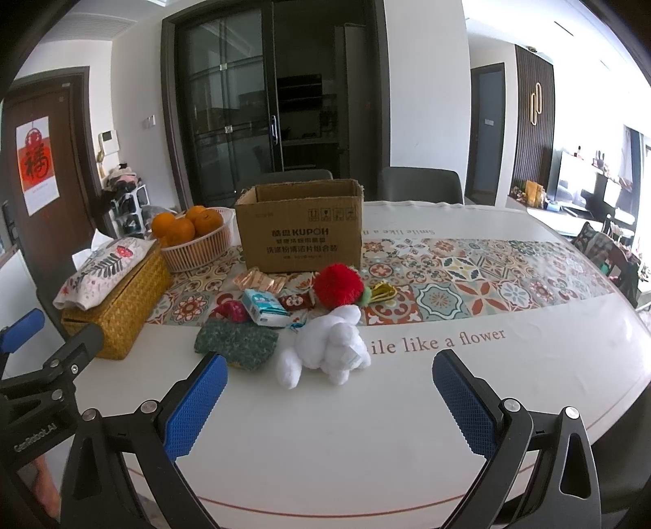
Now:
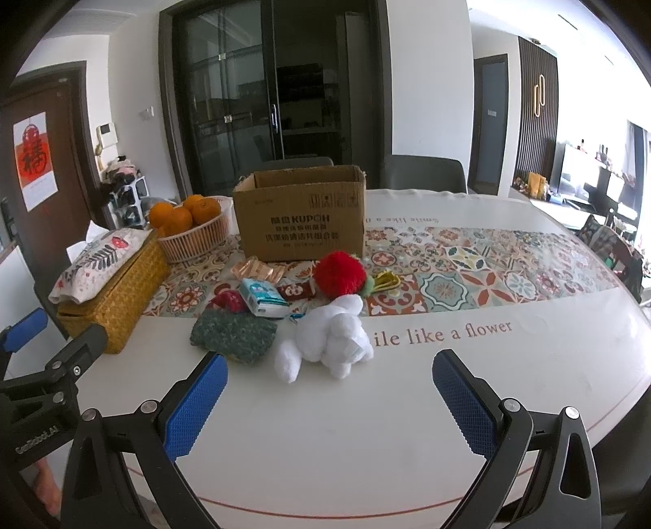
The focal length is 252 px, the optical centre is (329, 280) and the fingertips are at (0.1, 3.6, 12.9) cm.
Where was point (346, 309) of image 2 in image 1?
[345, 319]
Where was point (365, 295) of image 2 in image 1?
[363, 305]
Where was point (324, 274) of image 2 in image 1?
[323, 285]
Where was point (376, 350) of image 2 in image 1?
[373, 357]
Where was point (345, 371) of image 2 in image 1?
[343, 377]
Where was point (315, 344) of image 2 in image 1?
[315, 352]
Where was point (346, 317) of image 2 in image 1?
[344, 326]
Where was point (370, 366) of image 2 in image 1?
[368, 372]
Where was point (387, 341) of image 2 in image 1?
[384, 349]
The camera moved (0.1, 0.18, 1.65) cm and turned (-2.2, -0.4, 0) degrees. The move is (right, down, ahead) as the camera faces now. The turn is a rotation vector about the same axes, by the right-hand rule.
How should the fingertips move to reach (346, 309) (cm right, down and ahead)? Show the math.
Same point in image 1: (345, 319)
Lens distortion: small
With the camera's turn undone = (345, 319) rotated by (2.2, 0.4, 0) degrees = (347, 309)
Disparity in x = 347 - 346 = 1 px, too small to triangulate
Depth by eye ~ 31.3 cm
Right of the camera = (x - centre x) * depth / focal length = (346 - 329) * 31.3 / 252 = 2.1 cm
Down from the camera = (y - centre y) * depth / focal length = (309 - 280) * 31.3 / 252 = 3.6 cm
From the fingertips = (right, down, depth) - fingertips = (2.1, 3.6, 31.3) - (0.1, 3.6, 12.9) = (2.0, 0.0, 18.4) cm
Between the fingers? no
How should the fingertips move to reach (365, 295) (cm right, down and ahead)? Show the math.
Same point in image 1: (363, 305)
Lens distortion: small
With the camera's turn undone = (363, 305) rotated by (2.2, 0.4, 0) degrees = (365, 295)
Disparity in x = 365 - 365 = 0 px, too small to triangulate
Depth by eye ~ 38.1 cm
Right of the camera ~ 5.6 cm
Down from the camera ~ 2.3 cm
From the fingertips = (right, down, depth) - fingertips = (5.6, 2.3, 38.1) - (0.1, 3.6, 12.9) = (5.5, -1.3, 25.2) cm
Between the fingers? no
